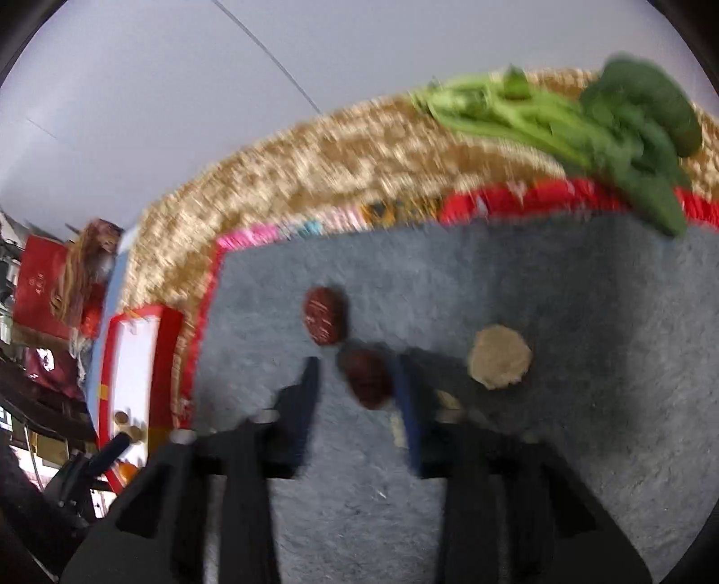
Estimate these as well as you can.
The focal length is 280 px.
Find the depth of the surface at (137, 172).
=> 12.0 inches
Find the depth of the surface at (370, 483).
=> 4.4 inches
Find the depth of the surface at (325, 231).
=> 6.1 inches
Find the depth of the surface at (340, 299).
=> 5.5 inches
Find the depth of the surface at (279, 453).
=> 2.7 inches
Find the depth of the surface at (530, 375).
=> 3.6 inches
